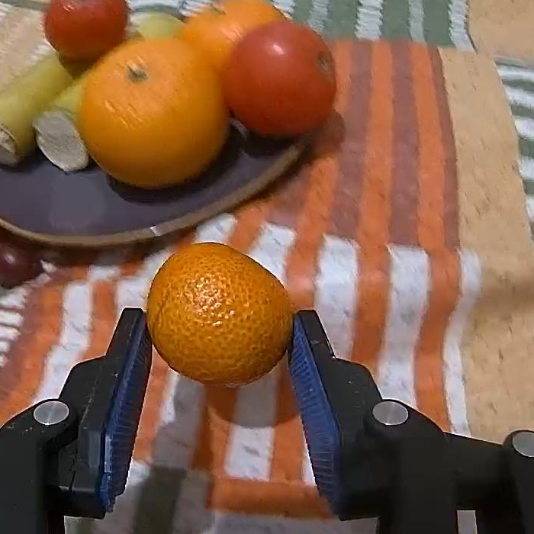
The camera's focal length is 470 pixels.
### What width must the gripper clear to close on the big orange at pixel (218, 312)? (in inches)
1.4 inches

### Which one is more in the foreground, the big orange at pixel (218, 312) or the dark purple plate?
the big orange

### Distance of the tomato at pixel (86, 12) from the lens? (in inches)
8.6 inches

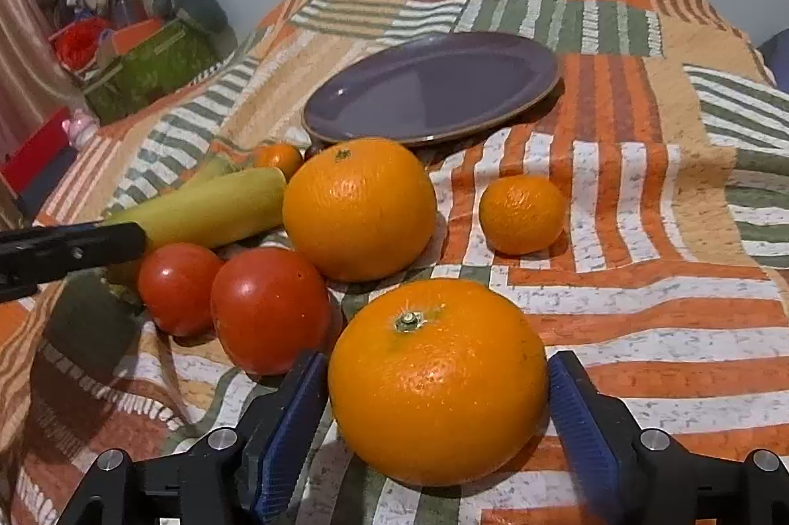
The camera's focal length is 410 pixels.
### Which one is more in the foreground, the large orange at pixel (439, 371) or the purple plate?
the large orange

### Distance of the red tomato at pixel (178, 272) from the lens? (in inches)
6.0 inches

